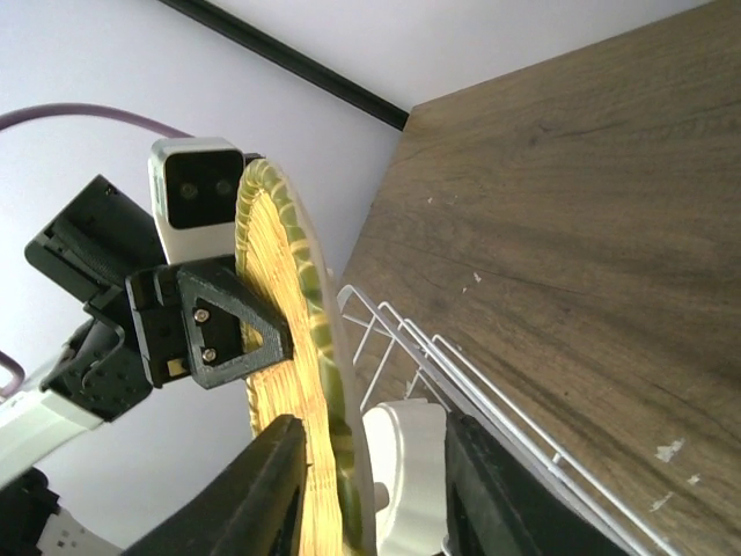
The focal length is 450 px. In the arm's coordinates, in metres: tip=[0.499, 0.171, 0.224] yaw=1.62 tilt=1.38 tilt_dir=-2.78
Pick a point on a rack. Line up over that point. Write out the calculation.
Rack: pixel (448, 388)
Where the gripper would land: (375, 441)
Error right in the picture ~ -0.184 m (measured in the arm's xy plane; from this camera angle, the point appears right of the landing spot)
Error up in the picture ~ 0.163 m
Picture right, in the arm's axes = (cos(yaw), sin(yaw)) = (cos(1.62), sin(1.62)) = (-0.049, 0.999)
Picture up, in the arm's axes = (-sin(yaw), cos(yaw)) = (-0.999, -0.049)
Move = error right * picture right + error up * picture up = -0.184 * (-0.049, 0.999) + 0.163 * (-0.999, -0.049) = (-0.154, -0.192) m
New position = tip + move = (0.499, 0.171) + (-0.154, -0.192) = (0.345, -0.021) m
Length of the move = sqrt((-0.154)**2 + (-0.192)**2) = 0.246 m
Already lined up (within 0.02 m)? 0.246 >= 0.02, so no
